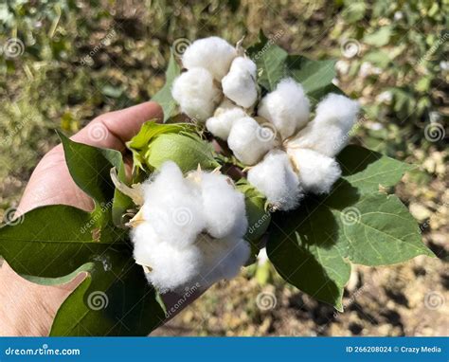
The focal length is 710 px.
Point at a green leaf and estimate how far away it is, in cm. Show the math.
Position in the image: (345, 227)
Endpoints: (284, 277), (409, 169)
Size in the image = √((409 - 284)² + (277 - 169)²) = 165 px
Real size ≈ 10.5 cm
Distance = focal length · real size / size in the image = 710 · 10.5 / 165 = 45.2 cm
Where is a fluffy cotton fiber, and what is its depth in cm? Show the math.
Position in the image: (189, 228)
Endpoints: (181, 289), (198, 171)
Size in the image = √((198 - 181)² + (289 - 171)²) = 119 px
Real size ≈ 6.8 cm
Distance = focal length · real size / size in the image = 710 · 6.8 / 119 = 40.6 cm
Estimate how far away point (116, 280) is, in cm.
42.4
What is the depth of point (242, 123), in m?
0.456
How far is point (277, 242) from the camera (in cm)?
46.2
